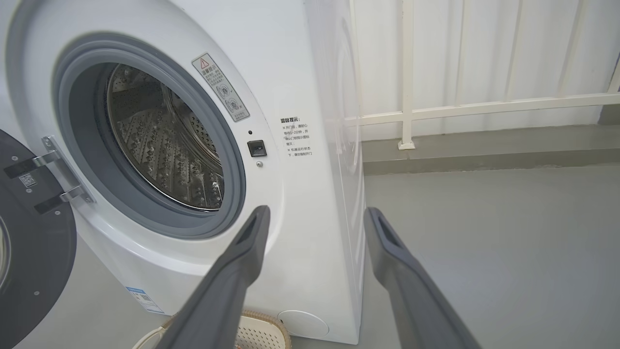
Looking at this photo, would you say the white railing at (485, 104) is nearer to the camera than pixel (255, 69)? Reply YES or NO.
NO.
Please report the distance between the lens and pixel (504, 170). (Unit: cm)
87.4
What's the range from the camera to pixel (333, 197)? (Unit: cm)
29.3
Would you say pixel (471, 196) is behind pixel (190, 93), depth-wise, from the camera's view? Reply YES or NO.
YES.
